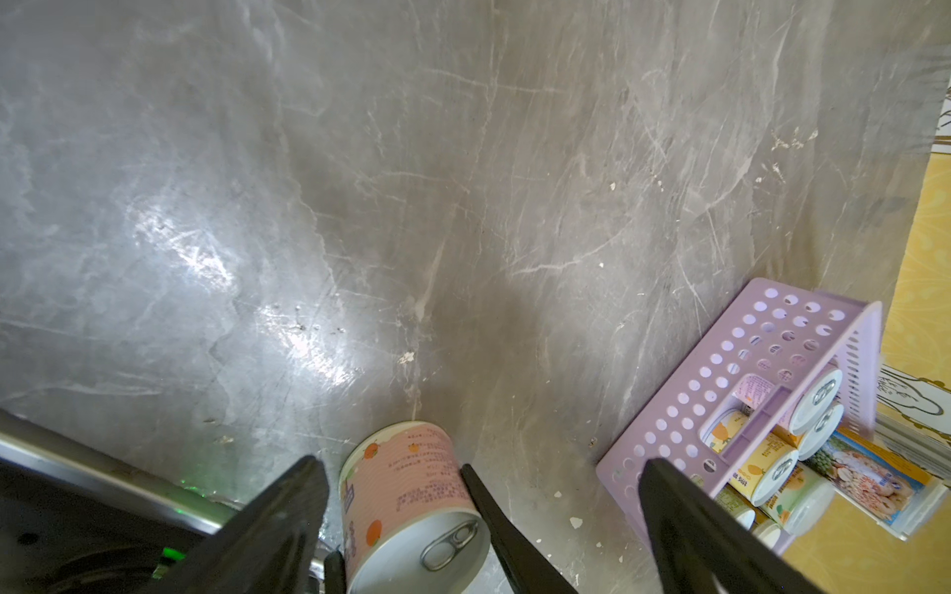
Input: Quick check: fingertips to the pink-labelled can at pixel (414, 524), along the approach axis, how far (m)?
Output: Approx. 0.029 m.
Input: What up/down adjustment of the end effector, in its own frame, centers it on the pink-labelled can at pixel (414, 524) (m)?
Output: Down: 0.074 m.
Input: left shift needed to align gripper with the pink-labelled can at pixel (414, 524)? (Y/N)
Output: Y
